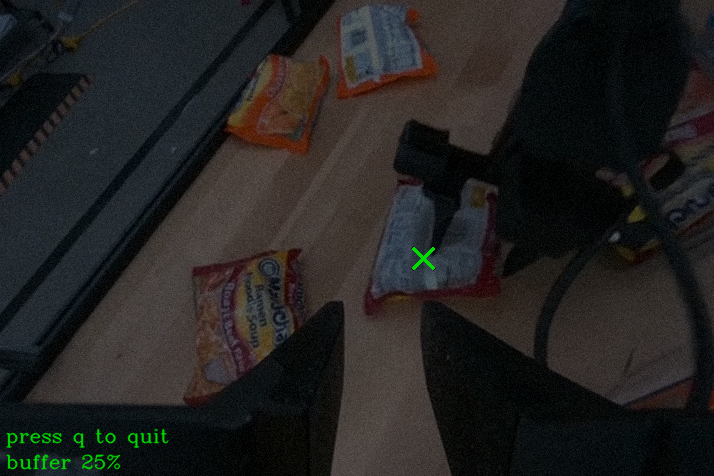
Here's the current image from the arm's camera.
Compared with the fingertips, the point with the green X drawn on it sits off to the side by 5 cm to the right.
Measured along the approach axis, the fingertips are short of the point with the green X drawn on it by 22 cm.
